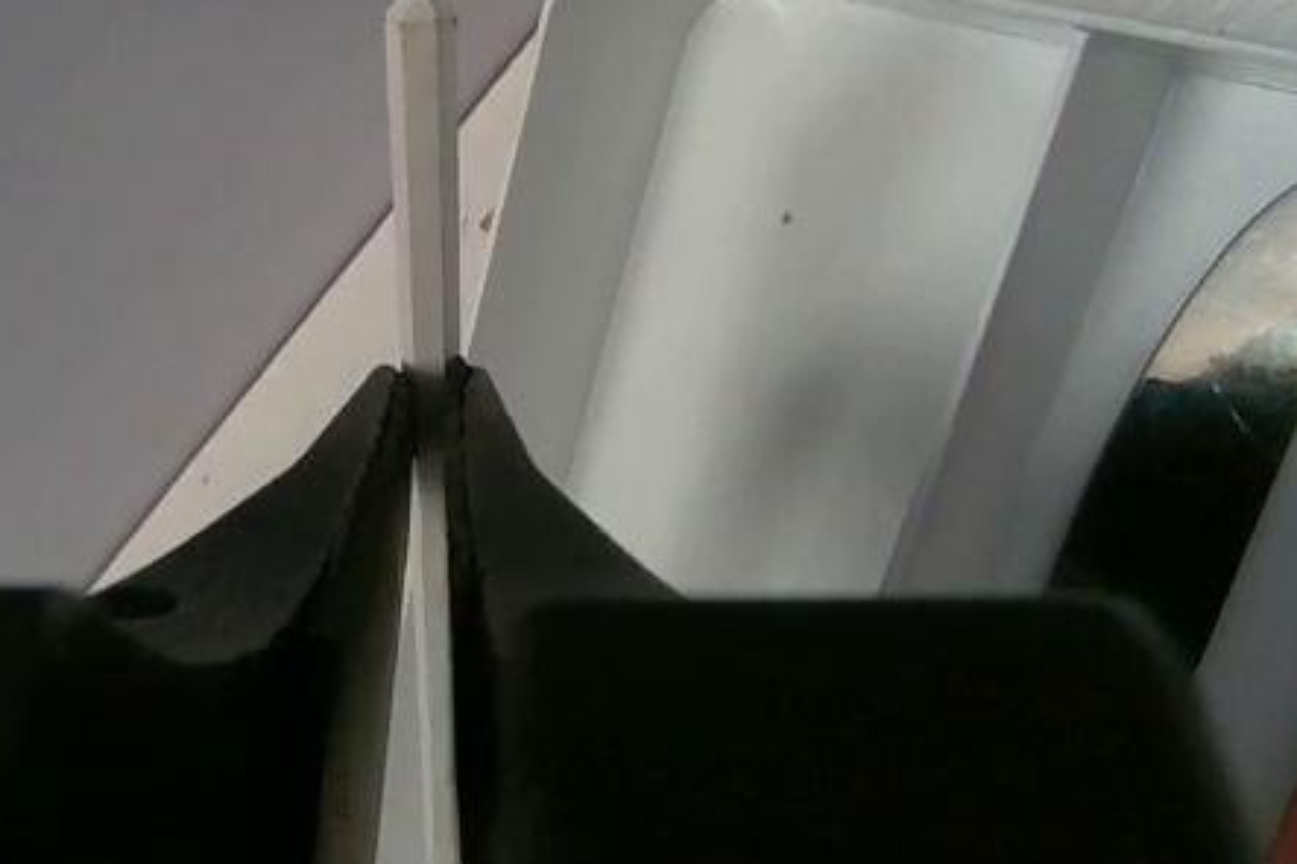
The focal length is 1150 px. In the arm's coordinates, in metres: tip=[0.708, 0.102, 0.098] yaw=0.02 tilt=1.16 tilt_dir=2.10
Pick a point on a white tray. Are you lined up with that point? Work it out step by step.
White tray: at (847, 253)
Going straight down, the gripper lands at: (748, 381)
Error right in the image ≈ 0.019 m
Error up in the image ≈ 0.021 m
Image right, in the arm's axes = (cos(yaw), sin(yaw)) = (cos(0.02), sin(0.02)) = (1.000, 0.020)
Image up, in the arm's axes = (-sin(yaw), cos(yaw)) = (-0.020, 1.000)
Move = error right * image right + error up * image up = 0.019 * (1.000, 0.020) + 0.021 * (-0.020, 1.000) = (0.019, 0.021) m
Goal = tip + move = (0.708, 0.102) + (0.019, 0.021) = (0.727, 0.123) m
Distance to move = sqrt(0.019^2 + 0.021^2) = 0.028 m
Lined up (within 0.02 m)? 0.028 >= 0.02, so no
